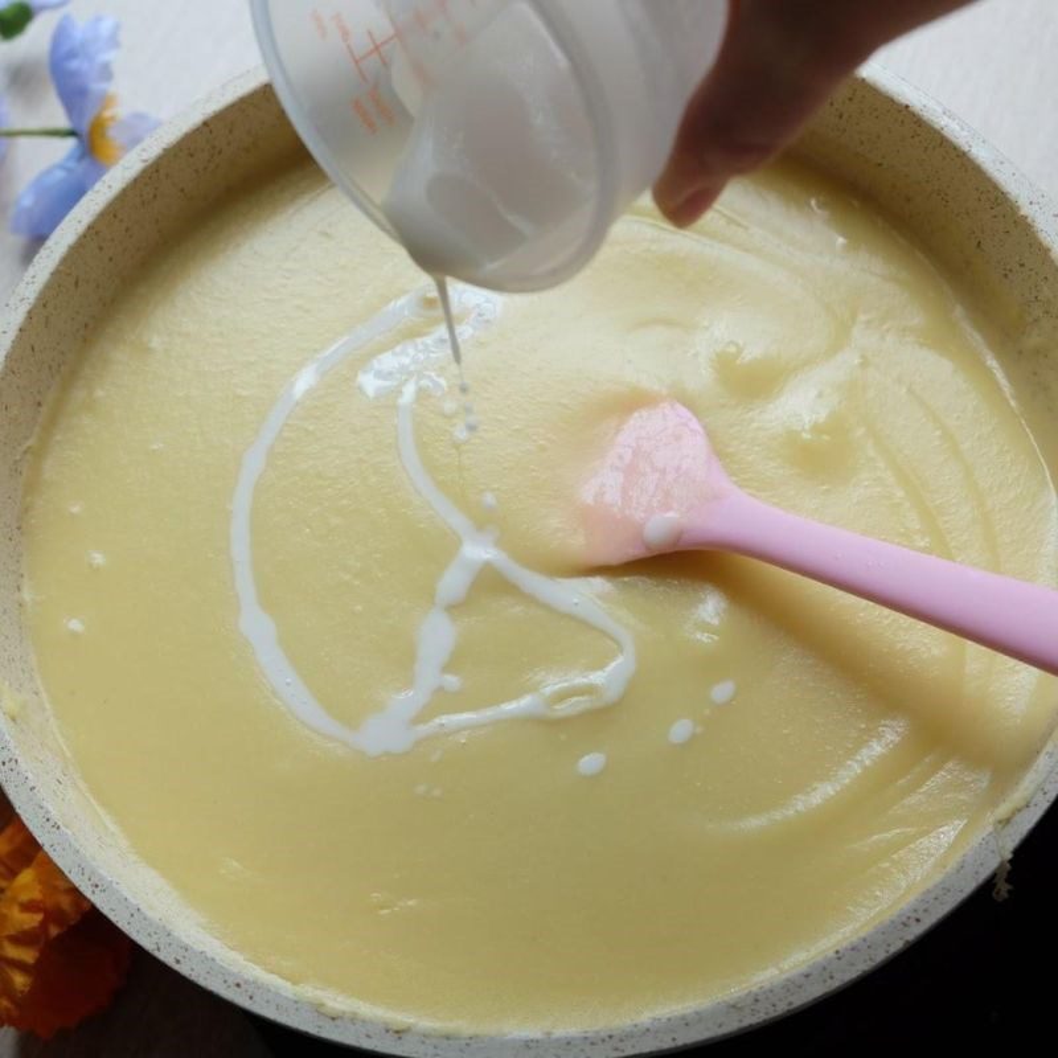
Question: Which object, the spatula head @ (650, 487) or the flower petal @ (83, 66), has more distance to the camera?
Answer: the flower petal

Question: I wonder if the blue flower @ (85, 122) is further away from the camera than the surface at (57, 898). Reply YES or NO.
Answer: YES

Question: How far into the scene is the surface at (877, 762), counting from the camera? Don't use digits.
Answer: eighteen inches

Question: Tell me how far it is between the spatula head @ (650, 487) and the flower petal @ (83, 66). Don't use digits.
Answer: eight inches

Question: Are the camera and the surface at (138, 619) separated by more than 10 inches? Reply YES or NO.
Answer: YES

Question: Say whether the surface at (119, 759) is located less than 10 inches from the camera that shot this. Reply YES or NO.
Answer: NO

